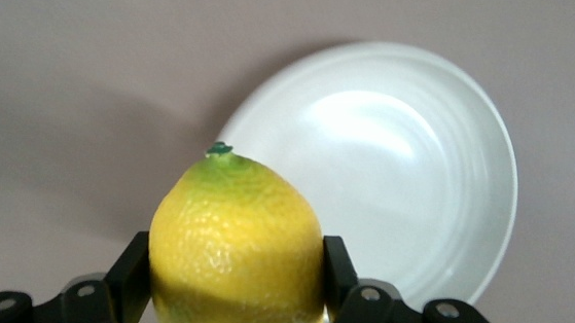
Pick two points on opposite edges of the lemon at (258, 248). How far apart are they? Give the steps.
True span ~ 5.6 cm
Endpoints: (149, 248), (322, 248)
Apparent span = 322 - 149 = 173 px
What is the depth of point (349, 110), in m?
0.218
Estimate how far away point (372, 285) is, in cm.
11.6
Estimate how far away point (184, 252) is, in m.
0.118
